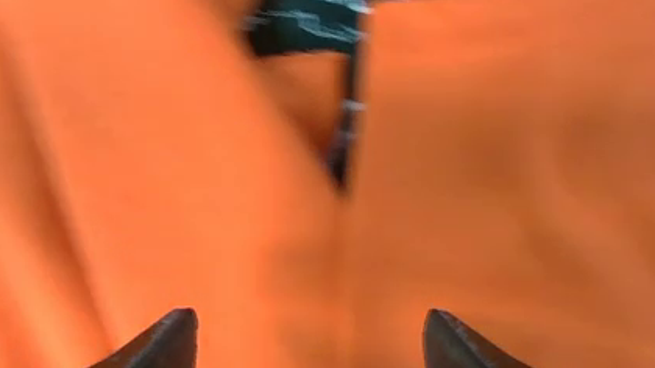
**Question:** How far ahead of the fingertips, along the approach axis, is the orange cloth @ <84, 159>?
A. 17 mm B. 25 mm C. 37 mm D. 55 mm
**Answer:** D. 55 mm

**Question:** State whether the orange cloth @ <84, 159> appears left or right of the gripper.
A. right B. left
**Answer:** B. left

